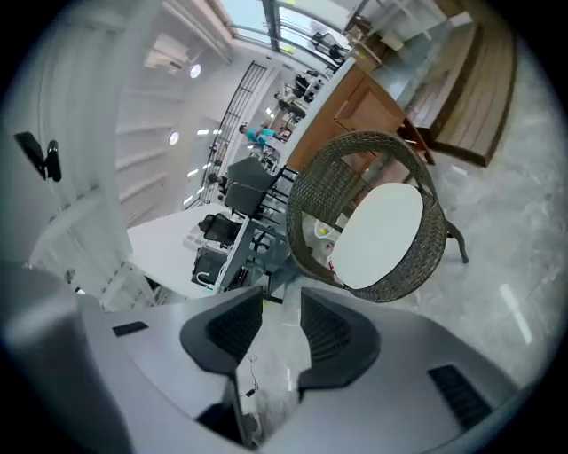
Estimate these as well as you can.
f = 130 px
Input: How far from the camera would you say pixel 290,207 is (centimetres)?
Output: That's 61 cm.
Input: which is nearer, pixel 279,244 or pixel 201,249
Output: I'd say pixel 279,244.
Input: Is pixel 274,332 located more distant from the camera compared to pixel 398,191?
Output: Yes.
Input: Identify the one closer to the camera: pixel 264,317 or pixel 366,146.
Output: Pixel 366,146 is in front.
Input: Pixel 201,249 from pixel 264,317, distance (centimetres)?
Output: They're about 176 cm apart.
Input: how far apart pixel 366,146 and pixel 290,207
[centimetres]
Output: approx 39 cm
